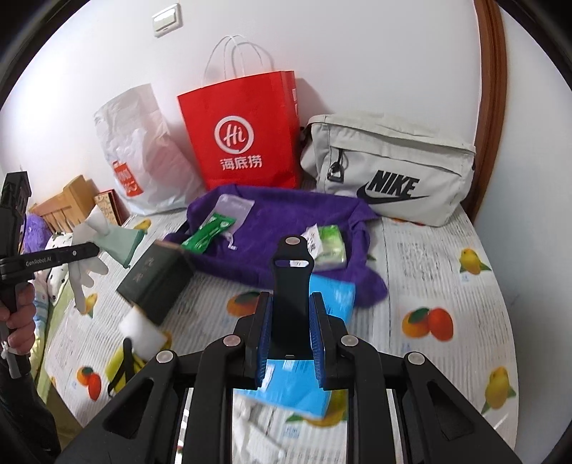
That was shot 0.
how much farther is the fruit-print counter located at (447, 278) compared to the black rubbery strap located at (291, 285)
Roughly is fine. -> 18 cm
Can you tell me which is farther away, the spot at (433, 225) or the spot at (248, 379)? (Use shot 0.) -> the spot at (433, 225)
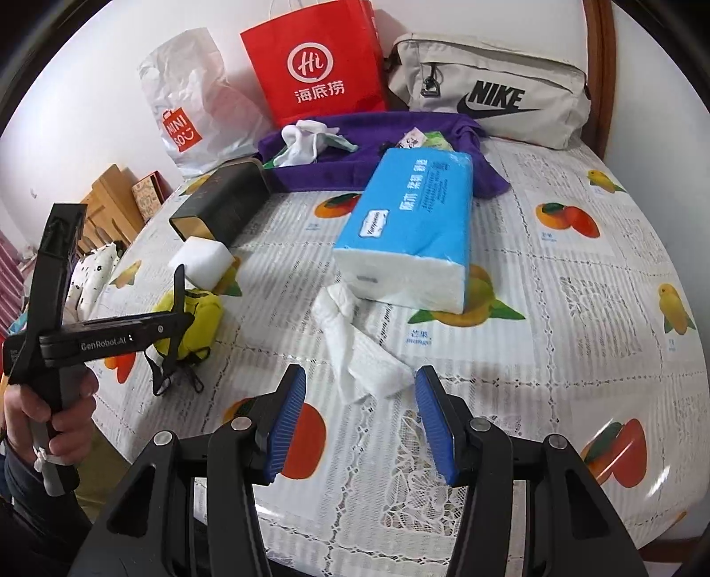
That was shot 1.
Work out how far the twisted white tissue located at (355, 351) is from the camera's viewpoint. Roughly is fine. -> 18 cm
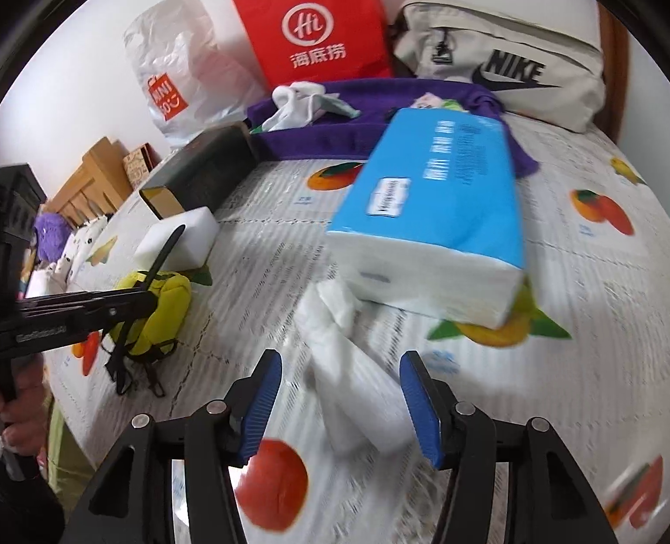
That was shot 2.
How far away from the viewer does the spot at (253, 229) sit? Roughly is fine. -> 22 cm
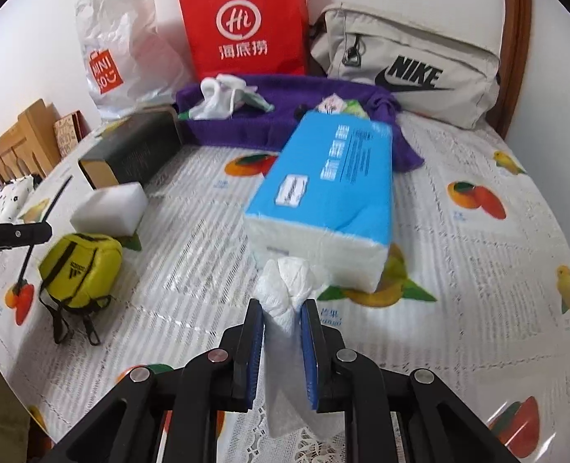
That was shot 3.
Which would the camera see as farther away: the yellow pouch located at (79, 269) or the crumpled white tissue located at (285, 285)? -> the yellow pouch
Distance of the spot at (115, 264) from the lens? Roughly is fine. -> 18 cm
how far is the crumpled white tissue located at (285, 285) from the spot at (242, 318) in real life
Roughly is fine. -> 6 cm
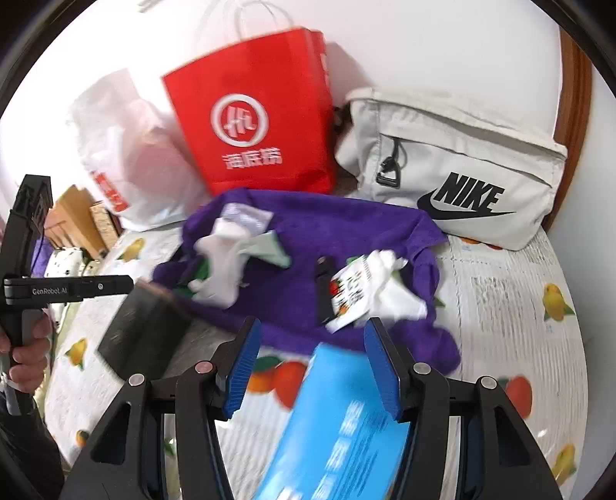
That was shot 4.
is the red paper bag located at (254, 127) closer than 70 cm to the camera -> yes
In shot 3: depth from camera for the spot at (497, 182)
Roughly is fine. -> 25 cm
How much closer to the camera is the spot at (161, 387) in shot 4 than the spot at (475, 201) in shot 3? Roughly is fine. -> 16 cm
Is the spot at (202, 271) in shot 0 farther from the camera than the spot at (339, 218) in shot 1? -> yes
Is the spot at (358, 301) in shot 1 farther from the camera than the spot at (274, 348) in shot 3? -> yes
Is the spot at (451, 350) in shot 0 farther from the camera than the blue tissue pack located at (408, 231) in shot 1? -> yes
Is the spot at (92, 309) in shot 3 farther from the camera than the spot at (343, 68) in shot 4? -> no
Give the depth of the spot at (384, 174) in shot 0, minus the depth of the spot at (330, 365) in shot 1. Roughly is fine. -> 16 cm
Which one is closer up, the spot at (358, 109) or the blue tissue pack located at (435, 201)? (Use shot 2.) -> the blue tissue pack located at (435, 201)
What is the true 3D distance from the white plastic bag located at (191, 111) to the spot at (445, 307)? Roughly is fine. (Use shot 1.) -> 55 cm
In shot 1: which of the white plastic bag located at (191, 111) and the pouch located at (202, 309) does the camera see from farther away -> the white plastic bag
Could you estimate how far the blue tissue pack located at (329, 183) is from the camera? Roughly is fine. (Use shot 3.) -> 16 cm
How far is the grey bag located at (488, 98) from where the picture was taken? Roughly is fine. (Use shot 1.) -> 31 cm
